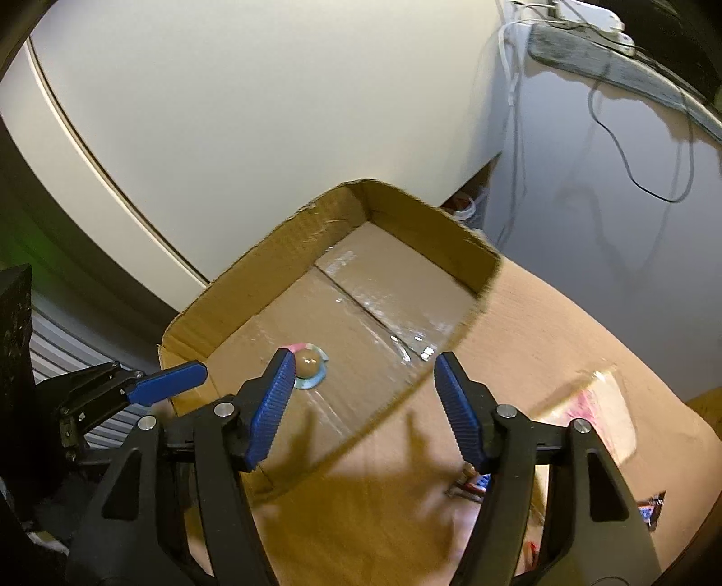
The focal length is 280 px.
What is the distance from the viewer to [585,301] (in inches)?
24.06

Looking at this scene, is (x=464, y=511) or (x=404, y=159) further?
(x=404, y=159)

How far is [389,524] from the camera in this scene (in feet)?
0.489

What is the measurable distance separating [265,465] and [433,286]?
21.5 centimetres

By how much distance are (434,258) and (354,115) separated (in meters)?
0.171

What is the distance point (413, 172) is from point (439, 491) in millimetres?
386

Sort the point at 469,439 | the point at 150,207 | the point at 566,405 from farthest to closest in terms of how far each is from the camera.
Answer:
the point at 150,207, the point at 566,405, the point at 469,439

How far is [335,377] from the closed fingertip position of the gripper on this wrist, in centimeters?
10.1

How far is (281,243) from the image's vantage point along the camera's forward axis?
252 mm

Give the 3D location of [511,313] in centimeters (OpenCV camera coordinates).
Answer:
(13.0, 2.4, 21.8)

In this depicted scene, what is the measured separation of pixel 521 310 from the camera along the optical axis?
216 millimetres

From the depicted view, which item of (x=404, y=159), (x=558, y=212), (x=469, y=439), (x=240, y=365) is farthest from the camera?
(x=558, y=212)

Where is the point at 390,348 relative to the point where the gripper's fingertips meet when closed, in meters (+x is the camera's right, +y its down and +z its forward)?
(0.022, 0.014, 0.094)

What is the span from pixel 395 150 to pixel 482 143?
0.267 meters

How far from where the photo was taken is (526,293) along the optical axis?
0.731 feet

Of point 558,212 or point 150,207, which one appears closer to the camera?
point 150,207

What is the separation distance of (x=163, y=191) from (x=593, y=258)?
31.89 inches

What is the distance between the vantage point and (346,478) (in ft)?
0.576

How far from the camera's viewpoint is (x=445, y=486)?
0.158m

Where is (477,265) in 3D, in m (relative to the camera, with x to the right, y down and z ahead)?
(0.091, -0.016, 0.206)

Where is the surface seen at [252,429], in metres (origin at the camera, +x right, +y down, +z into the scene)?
(-0.032, 0.042, 0.068)

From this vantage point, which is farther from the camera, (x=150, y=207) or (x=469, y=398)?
(x=150, y=207)

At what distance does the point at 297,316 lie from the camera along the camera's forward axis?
25.9 centimetres

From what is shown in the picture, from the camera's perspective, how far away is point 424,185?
0.416m

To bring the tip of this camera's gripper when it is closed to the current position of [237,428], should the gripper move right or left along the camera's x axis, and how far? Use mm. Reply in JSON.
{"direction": "left", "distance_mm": 38}

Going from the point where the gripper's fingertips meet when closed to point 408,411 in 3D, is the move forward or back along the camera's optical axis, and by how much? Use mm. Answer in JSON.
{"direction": "forward", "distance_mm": 67}

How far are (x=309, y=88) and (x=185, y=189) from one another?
13.9 cm
